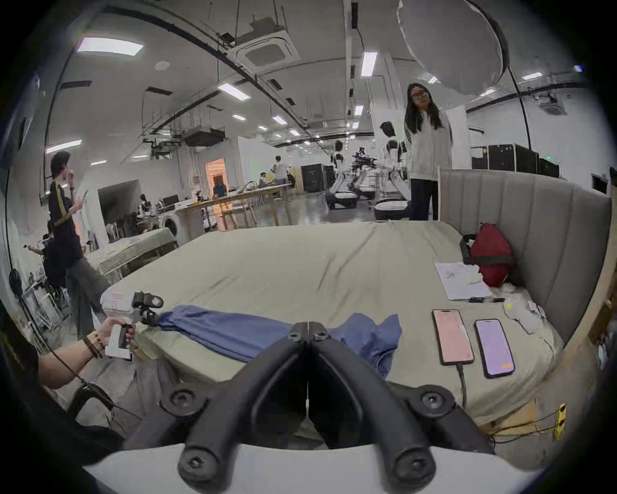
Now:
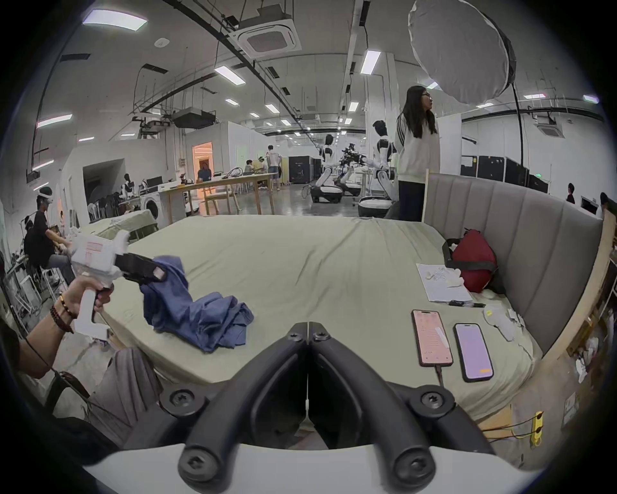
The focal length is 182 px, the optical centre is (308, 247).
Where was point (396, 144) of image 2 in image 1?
[405, 143]
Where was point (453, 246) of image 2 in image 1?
[470, 242]
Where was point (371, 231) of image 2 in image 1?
[388, 234]
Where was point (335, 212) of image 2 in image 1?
[351, 218]
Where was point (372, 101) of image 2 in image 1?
[376, 102]
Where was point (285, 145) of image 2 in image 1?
[297, 155]
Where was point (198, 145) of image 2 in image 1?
[211, 162]
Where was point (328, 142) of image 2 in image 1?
[338, 148]
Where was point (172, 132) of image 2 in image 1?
[183, 151]
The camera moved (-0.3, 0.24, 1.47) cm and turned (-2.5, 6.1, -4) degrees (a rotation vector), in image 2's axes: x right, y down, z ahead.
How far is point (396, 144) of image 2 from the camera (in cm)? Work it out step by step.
In image 1: (405, 143)
Lens distortion: too large to triangulate
Estimated depth ≈ 135.4 cm
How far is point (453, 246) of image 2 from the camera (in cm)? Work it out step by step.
In image 1: (470, 242)
Lens distortion: too large to triangulate
Estimated depth ≈ 60.7 cm
